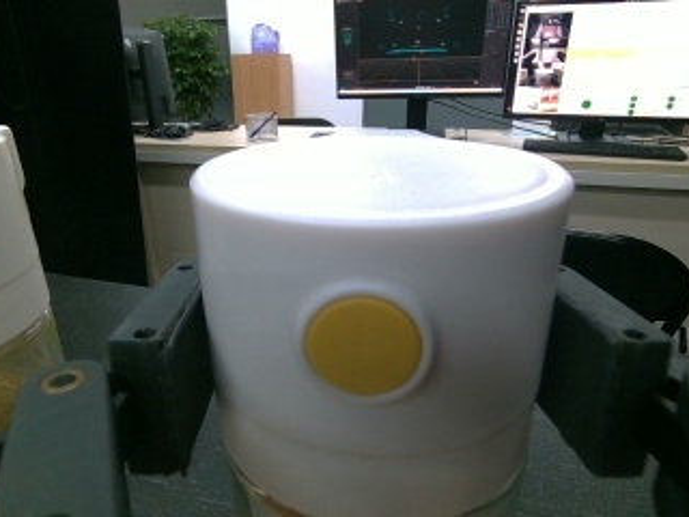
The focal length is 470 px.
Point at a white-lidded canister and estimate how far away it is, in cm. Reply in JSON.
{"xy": [380, 238], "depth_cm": 5.6}
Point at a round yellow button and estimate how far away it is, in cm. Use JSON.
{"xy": [364, 345], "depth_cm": 6.0}
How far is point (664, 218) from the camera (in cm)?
128.8
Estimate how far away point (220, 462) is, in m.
0.455
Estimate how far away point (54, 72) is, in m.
1.271
